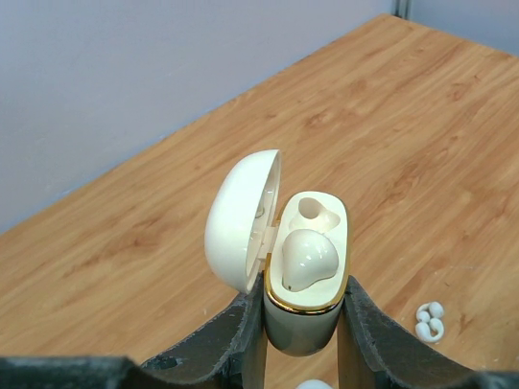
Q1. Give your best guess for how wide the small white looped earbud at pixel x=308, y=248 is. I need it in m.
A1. 0.014 metres

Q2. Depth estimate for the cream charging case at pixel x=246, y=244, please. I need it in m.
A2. 0.100 metres

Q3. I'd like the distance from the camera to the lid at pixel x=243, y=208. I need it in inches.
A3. 4.1 inches

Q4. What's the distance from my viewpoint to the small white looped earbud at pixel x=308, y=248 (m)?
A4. 0.107 metres

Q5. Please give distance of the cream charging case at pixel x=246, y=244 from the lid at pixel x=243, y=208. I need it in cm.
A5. 1.0 centimetres

